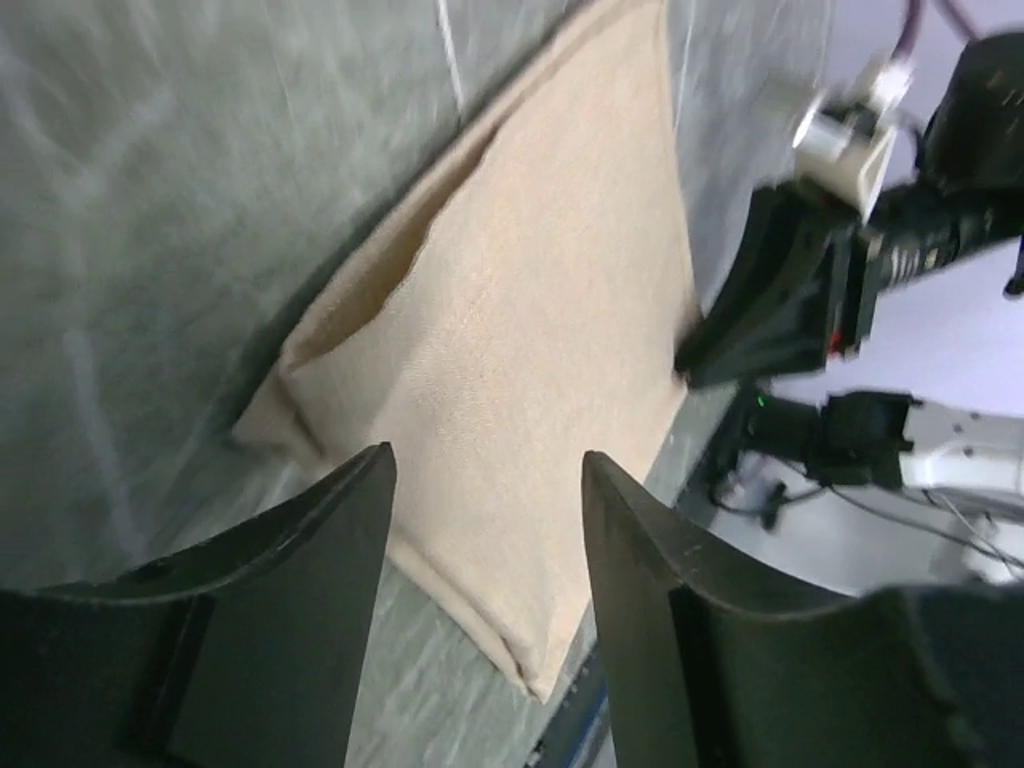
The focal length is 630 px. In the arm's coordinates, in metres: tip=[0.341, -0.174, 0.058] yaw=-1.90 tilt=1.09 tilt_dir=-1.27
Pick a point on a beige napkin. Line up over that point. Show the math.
Beige napkin: at (500, 328)
Where the gripper would land: (371, 427)
Offset right in the image: about 0.064 m
Offset up in the image: about 0.014 m
Image right, in the arm's axes = (cos(yaw), sin(yaw)) = (cos(-1.90), sin(-1.90)) = (-0.323, -0.946)
Image up, in the arm's axes = (-sin(yaw), cos(yaw)) = (0.946, -0.323)
Move = offset right * image right + offset up * image up = 0.064 * (-0.323, -0.946) + 0.014 * (0.946, -0.323) = (-0.007, -0.065) m
Goal = tip + move = (0.341, -0.174) + (-0.007, -0.065) = (0.334, -0.239) m
Length of the move = sqrt((-0.007)^2 + (-0.065)^2) = 0.065 m
Lined up to begin with (within 0.02 m)? 0.065 >= 0.02, so no
